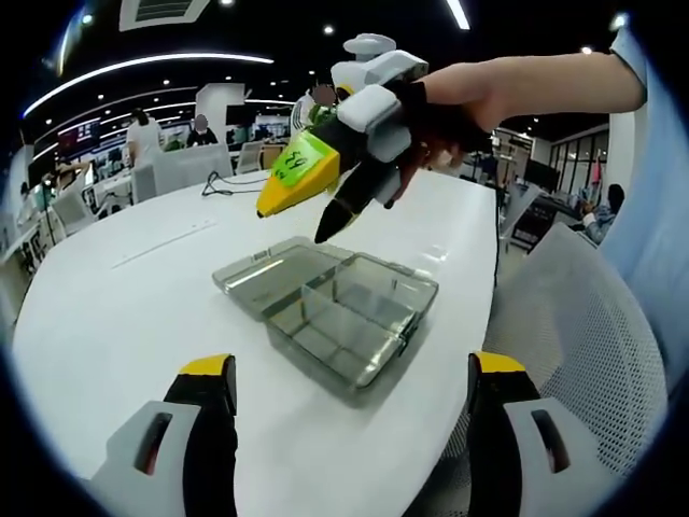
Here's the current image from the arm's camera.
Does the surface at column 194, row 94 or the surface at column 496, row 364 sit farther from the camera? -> The surface at column 194, row 94.
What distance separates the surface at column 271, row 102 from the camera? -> Around 443.7 centimetres.
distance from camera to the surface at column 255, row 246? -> Around 39.1 centimetres.
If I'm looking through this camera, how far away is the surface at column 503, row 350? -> Around 22.4 centimetres.
